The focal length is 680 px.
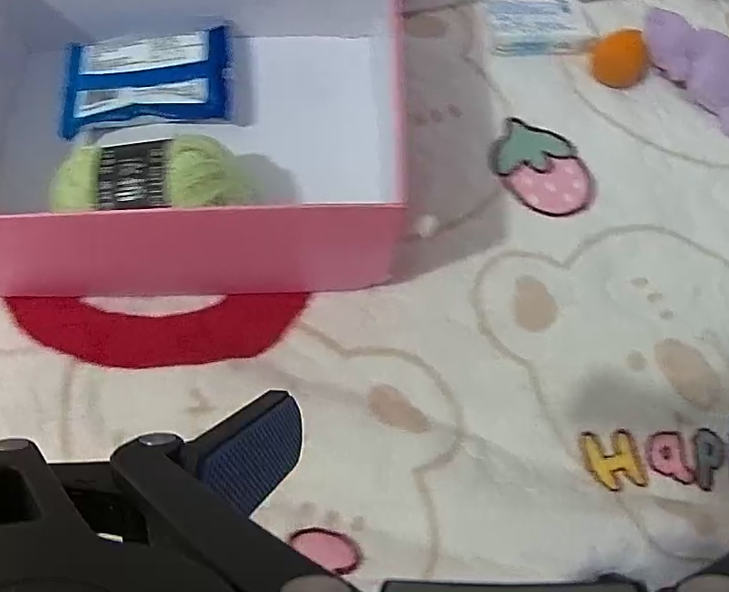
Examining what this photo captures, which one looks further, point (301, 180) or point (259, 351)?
point (301, 180)

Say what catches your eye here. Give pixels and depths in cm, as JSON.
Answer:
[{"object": "bedspread", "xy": [502, 315], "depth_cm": 40.5}]

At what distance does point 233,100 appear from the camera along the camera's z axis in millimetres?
457

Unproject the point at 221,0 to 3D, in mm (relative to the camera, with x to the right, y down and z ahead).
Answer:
(-108, -202, 436)

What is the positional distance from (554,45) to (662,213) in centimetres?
15.3

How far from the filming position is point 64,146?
1.439 ft

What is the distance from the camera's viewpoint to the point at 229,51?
1.462ft

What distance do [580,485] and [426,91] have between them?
11.28 inches

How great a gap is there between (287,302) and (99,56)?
22.5 cm

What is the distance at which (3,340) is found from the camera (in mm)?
387

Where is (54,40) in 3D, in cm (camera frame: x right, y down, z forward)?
(-24.7, -18.5, 45.5)

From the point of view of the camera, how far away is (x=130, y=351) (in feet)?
1.27

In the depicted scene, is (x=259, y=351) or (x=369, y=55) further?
(x=369, y=55)

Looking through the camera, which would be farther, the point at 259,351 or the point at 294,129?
the point at 294,129

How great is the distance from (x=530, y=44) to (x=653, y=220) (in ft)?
0.53

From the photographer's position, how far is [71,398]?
37.5cm

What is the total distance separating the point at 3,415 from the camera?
1.207 feet

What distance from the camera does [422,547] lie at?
13.74 inches
